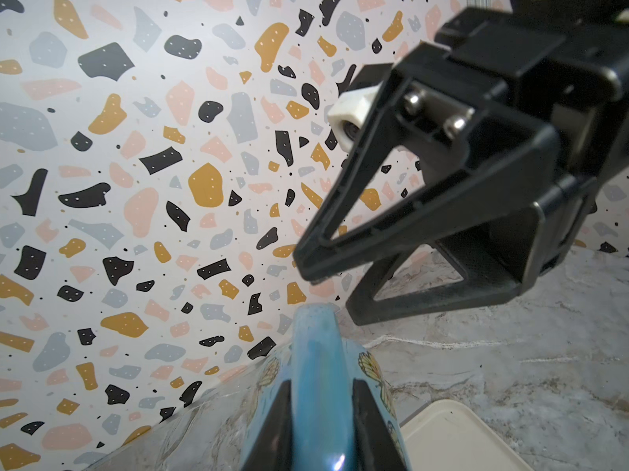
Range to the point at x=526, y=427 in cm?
28.6cm.
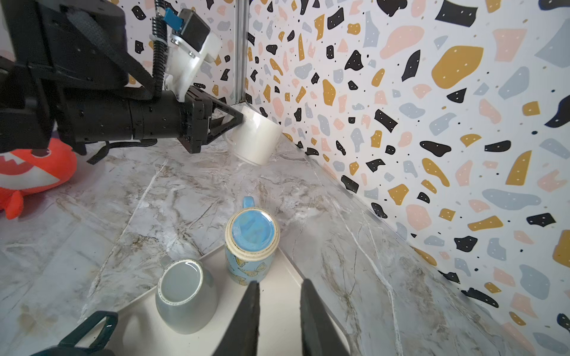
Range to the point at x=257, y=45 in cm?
64.7cm.
